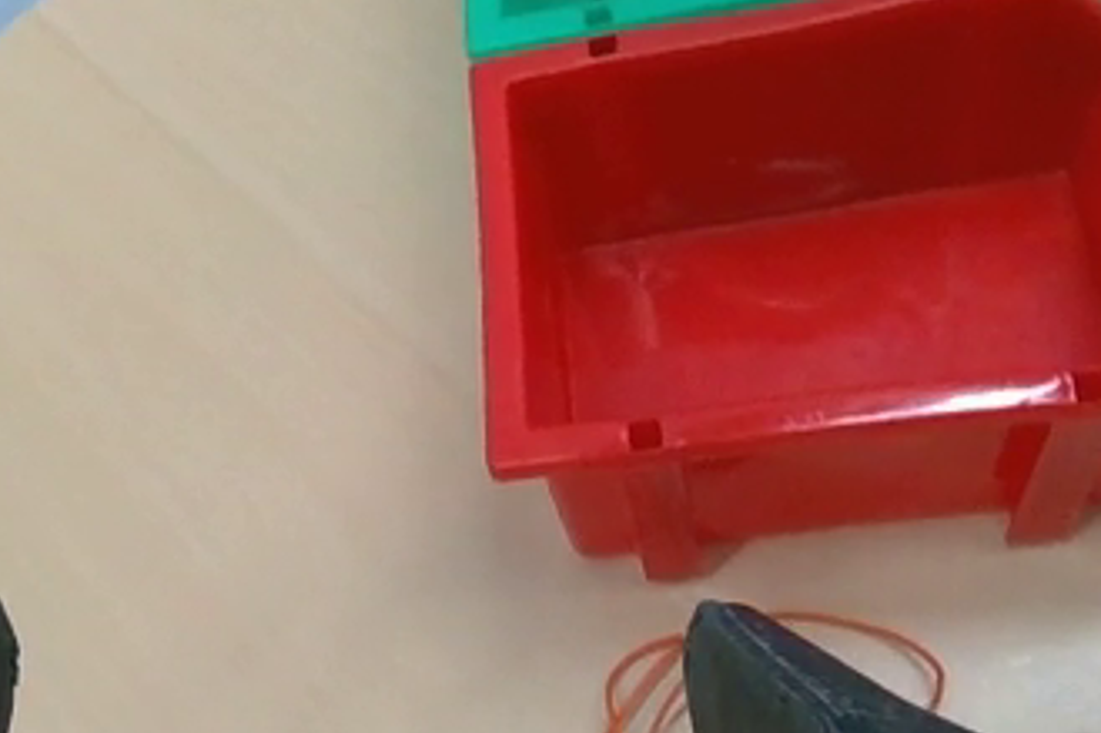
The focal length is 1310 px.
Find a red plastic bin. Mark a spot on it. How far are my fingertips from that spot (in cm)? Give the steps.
Where the fingertips would meet: pixel (346, 626), depth ≈ 14.9 cm
Red plastic bin: pixel (861, 256), depth ≈ 36.9 cm
Forward = object depth − fingertip depth = 36.9 − 14.9 = 22.0 cm
Right of the fingertips ≈ 13.7 cm
Down from the fingertips ≈ -8.1 cm
Distance = √(forward² + right² + down²) = √(22.0² + 13.7² + (-8.1)²) = 27.2 cm
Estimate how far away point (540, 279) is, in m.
0.345
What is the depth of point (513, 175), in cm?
32.1
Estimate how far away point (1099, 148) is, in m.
0.337
